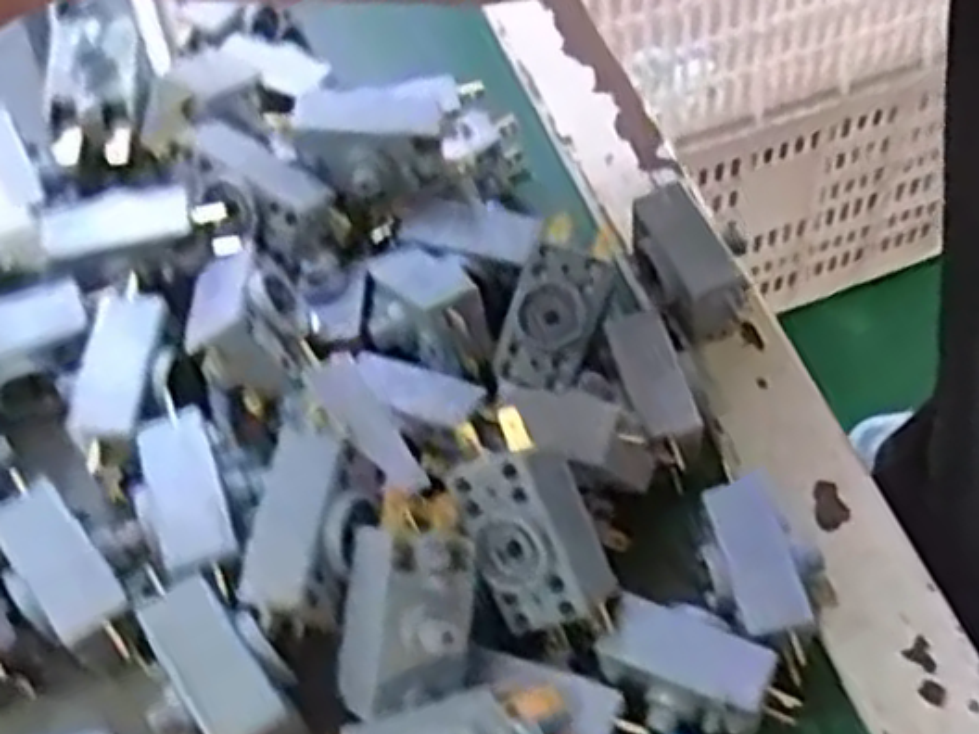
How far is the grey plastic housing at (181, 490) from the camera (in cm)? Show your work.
Edges: (160, 418), (200, 568)
True size ≈ 4.2 cm
Apparent size = sqrt((200 - 160)^2 + (568 - 418)^2) = 155 px
Focal length ≈ 1230 px
Depth = focal length * true size / apparent size = 1230 * 4.2 / 155 = 33.3 cm
